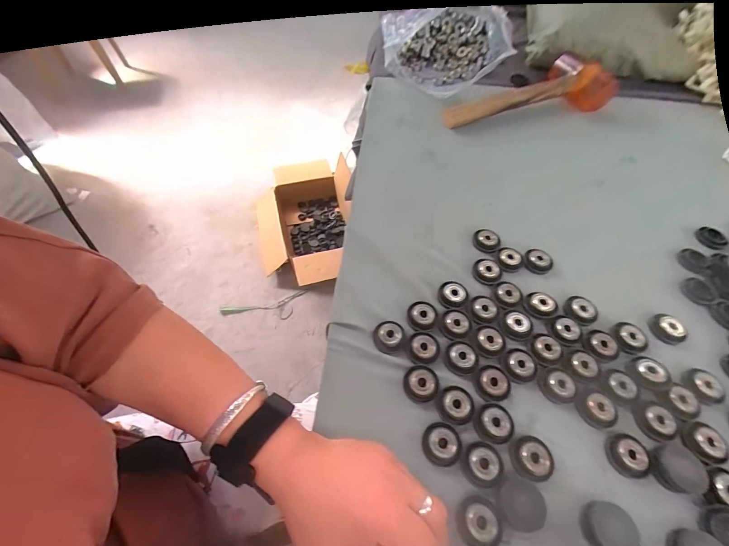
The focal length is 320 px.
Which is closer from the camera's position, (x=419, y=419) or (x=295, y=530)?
(x=295, y=530)

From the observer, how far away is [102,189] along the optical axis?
1.347 m

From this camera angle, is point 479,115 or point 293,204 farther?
point 293,204

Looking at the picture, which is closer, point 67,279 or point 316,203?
point 67,279

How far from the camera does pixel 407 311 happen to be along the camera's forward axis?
325 mm

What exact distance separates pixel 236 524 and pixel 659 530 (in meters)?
0.344

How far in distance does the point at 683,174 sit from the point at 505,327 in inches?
16.74

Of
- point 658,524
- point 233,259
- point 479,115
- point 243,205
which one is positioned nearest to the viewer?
point 658,524

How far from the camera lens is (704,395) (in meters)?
0.292

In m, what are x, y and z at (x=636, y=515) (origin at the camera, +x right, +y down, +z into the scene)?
(0.209, 0.186, 0.242)

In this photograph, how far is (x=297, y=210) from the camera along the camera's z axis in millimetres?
1305

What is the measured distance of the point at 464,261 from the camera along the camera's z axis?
367 millimetres

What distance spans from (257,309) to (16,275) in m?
0.918

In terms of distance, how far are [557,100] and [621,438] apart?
0.515m

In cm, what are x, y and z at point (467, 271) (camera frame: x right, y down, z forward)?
(11.7, -0.1, 35.9)

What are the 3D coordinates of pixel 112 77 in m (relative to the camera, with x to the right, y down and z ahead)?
(-1.452, -1.133, 1.832)

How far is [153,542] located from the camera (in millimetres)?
214

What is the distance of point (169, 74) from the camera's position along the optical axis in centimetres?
178.6

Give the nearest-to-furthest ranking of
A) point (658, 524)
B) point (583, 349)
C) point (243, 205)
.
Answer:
1. point (658, 524)
2. point (583, 349)
3. point (243, 205)

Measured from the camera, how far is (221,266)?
1.201 meters

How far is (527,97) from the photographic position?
0.521 m

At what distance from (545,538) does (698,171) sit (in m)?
0.569

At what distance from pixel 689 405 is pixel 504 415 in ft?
0.558
